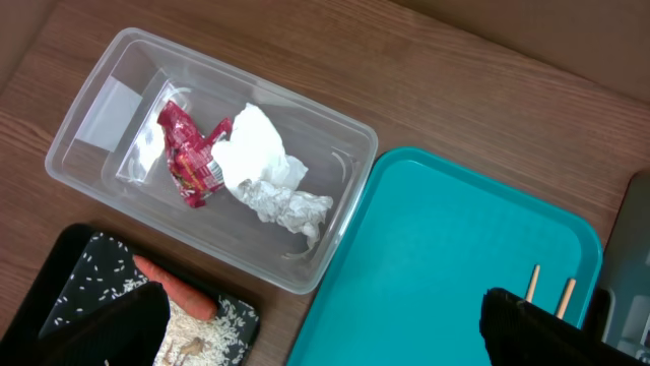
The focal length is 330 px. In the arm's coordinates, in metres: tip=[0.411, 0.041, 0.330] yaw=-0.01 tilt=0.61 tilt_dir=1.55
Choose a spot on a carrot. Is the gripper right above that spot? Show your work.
Carrot: at (195, 303)
Spot straight below the gripper: (322, 252)
Gap right in the picture ≈ -0.153 m
Gap up in the picture ≈ -0.064 m
Picture right, in the arm's axes = (cos(yaw), sin(yaw)) = (cos(-0.01), sin(-0.01)) = (1.000, -0.010)
Picture up, in the arm's axes = (-sin(yaw), cos(yaw)) = (0.010, 1.000)
Move = gap right × picture right + gap up × picture up = -0.153 × (1.000, -0.010) + (-0.064) × (0.010, 1.000) = (-0.154, -0.062) m
Goal = tip + move = (0.411, 0.041) + (-0.154, -0.062) = (0.257, -0.021) m
Distance to move = √((-0.154)² + (-0.062)²) = 0.166 m
Lined up (within 0.02 m)? 0.166 ≥ 0.02, so no
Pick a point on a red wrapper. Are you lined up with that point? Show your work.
Red wrapper: at (195, 169)
Spot straight below the gripper: (322, 252)
Gap right in the picture ≈ -0.159 m
Gap up in the picture ≈ 0.098 m
Picture right, in the arm's axes = (cos(yaw), sin(yaw)) = (cos(-0.01), sin(-0.01)) = (1.000, -0.010)
Picture up, in the arm's axes = (-sin(yaw), cos(yaw)) = (0.010, 1.000)
Move = gap right × picture right + gap up × picture up = -0.159 × (1.000, -0.010) + 0.098 × (0.010, 1.000) = (-0.158, 0.100) m
Goal = tip + move = (0.411, 0.041) + (-0.158, 0.100) = (0.253, 0.141) m
Distance to move = √((-0.158)² + 0.100²) = 0.187 m
Lined up (within 0.02 m)? 0.187 ≥ 0.02, so no
